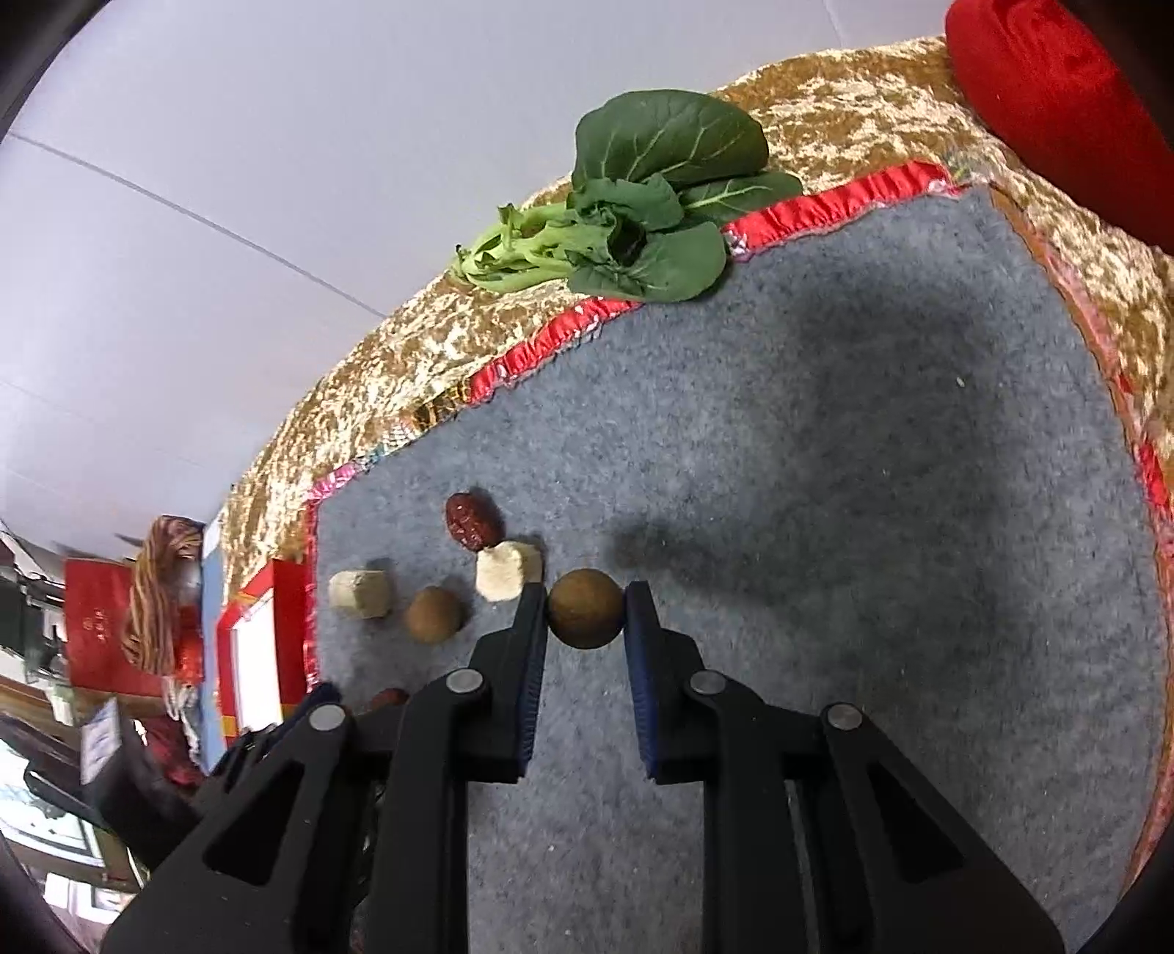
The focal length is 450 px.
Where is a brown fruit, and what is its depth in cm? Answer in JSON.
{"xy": [585, 604], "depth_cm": 10.9}
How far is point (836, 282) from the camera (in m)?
0.126
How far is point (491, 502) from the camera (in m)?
0.199
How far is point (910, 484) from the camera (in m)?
0.108
